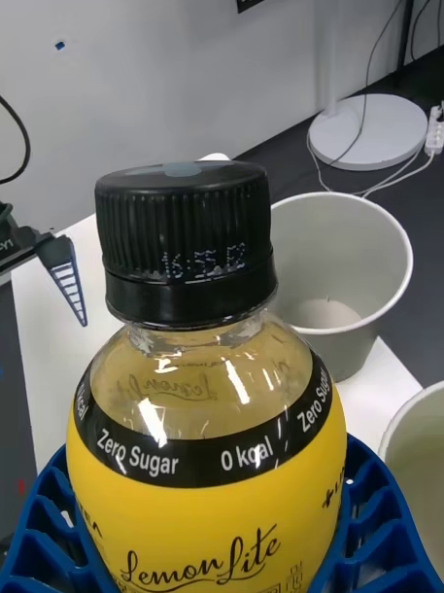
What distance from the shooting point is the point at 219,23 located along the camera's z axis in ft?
5.249

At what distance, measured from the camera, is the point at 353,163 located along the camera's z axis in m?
1.860

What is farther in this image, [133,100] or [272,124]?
[272,124]

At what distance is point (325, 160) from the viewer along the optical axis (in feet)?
6.409

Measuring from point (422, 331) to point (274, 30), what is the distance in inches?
58.19

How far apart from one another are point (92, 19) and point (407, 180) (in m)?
1.478

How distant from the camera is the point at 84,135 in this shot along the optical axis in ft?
5.442

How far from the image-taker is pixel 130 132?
68.93 inches

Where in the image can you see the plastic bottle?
(206, 389)

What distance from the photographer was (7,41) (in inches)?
51.67

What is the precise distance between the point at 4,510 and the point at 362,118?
2431 mm

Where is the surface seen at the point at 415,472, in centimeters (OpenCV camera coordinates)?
(21.1, 19.3, 41.7)

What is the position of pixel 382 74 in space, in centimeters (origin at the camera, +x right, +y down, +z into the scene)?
(94.6, -131.2, 223.7)

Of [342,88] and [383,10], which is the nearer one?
[383,10]

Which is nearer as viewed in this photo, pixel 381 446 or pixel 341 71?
pixel 381 446

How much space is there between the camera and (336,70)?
1.947 m

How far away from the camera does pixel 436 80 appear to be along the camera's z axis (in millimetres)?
2144

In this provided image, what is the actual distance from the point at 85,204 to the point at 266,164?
0.969m
